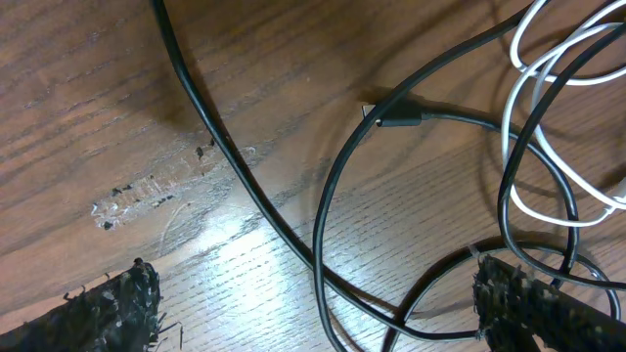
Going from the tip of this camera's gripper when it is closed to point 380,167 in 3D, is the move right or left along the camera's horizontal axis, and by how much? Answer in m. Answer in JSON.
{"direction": "right", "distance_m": 0.035}

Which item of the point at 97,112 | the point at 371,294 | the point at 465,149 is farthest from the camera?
the point at 371,294

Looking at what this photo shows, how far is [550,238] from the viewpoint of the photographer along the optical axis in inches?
7.25

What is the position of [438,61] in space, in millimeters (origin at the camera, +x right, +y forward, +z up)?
(57, 141, 51)

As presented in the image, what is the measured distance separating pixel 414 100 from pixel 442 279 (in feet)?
0.347

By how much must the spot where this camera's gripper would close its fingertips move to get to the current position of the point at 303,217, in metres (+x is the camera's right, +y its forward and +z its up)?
(-0.003, 0.065, 0.013)

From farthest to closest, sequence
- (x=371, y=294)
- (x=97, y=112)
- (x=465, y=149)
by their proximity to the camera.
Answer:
(x=371, y=294), (x=465, y=149), (x=97, y=112)

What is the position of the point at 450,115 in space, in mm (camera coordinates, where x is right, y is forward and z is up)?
(67, 151, 28)

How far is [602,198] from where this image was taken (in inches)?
5.89

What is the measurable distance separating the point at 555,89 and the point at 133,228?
0.672 feet

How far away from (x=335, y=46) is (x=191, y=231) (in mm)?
109

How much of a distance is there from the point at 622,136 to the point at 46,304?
12.30 inches

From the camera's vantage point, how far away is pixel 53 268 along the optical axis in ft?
0.500

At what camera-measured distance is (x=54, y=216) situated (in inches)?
5.70

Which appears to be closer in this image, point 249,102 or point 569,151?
point 249,102

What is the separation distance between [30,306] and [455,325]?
234mm

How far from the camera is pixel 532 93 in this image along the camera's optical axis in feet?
0.509

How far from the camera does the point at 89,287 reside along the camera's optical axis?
0.514 feet

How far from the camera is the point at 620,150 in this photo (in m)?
0.172

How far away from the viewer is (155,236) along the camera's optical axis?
0.154 meters

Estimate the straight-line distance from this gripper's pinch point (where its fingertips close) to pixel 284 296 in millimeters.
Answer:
86

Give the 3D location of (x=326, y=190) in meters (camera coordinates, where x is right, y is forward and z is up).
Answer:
(0.008, 0.152, -0.007)

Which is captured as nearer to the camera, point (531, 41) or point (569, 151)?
point (531, 41)

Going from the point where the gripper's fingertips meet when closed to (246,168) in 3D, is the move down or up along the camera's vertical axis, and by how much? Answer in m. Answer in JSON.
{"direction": "up", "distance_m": 0.038}

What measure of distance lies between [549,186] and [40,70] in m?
0.249

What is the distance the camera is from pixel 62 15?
12.1cm

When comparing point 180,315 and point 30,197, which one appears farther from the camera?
point 180,315
